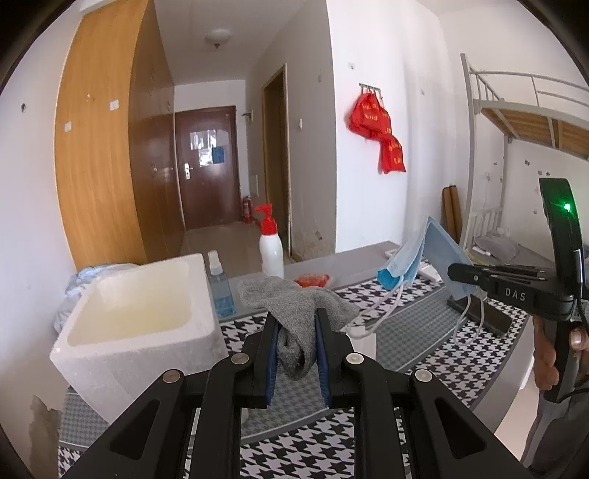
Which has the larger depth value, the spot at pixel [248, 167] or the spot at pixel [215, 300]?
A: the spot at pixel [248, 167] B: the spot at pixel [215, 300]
A

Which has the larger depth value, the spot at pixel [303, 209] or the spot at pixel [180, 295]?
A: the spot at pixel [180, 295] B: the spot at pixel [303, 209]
B

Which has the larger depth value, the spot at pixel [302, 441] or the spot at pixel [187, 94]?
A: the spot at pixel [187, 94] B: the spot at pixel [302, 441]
A

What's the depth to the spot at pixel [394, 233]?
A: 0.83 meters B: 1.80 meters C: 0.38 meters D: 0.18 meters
B

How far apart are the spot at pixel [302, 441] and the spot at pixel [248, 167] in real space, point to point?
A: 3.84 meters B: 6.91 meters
A

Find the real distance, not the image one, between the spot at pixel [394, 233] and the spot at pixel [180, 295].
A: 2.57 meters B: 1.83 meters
B

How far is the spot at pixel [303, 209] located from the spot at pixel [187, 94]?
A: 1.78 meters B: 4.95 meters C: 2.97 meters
C

